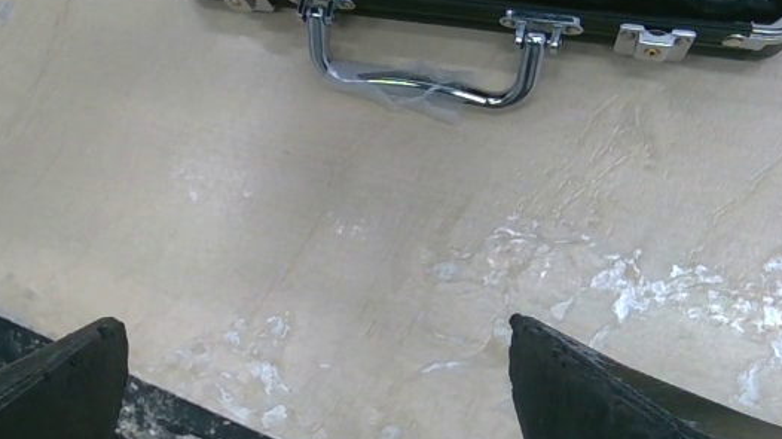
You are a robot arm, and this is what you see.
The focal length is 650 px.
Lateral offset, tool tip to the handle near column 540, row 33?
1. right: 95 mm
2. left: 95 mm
1
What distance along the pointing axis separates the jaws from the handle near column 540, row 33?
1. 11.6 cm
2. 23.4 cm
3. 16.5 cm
3
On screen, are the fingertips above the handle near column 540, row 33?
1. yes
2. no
2
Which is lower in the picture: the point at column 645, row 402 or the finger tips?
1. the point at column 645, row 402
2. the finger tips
1
